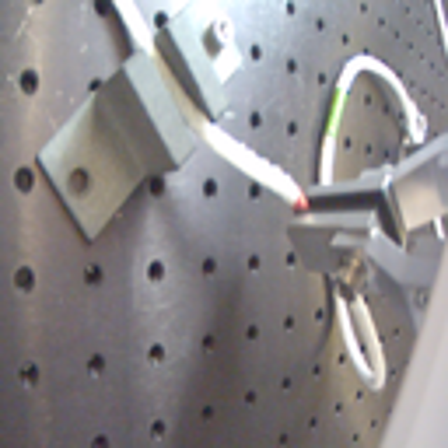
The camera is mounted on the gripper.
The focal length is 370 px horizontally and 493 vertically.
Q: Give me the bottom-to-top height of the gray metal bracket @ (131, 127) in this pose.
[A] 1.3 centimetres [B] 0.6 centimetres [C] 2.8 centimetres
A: [C] 2.8 centimetres
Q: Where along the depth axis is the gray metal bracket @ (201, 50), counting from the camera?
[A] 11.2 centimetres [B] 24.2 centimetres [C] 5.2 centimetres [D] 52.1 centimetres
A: [A] 11.2 centimetres
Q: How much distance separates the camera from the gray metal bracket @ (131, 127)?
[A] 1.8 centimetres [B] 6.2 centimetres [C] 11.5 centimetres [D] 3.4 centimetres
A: [C] 11.5 centimetres
